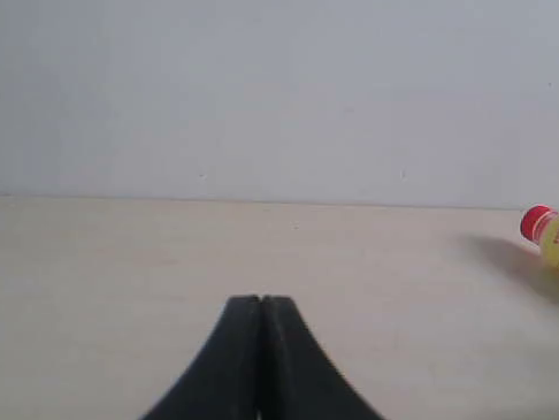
- estimated 3D distance, the spot at (171,1) to the spot at (556,71): 0.445 m
- camera-to-spot at (366,274) distance: 0.576 m
- the spot at (283,12) distance from lens: 0.605 m
- 3D dist the spot at (81,153) to the spot at (366,274): 0.359 m
- the spot at (267,407)–the spot at (283,12) distance: 0.564 m
- proximity winner the spot at (267,407) vs the spot at (171,1): the spot at (267,407)
